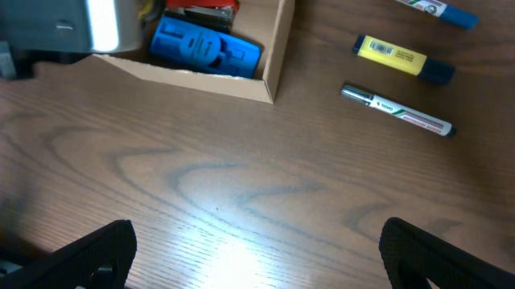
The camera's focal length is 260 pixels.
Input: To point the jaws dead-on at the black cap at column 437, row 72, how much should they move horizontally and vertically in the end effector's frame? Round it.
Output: 21 centimetres right; 2 centimetres up
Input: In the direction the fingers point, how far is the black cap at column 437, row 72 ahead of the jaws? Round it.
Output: 24 centimetres
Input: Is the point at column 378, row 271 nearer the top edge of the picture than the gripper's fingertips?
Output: no
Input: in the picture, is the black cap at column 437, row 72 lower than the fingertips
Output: no
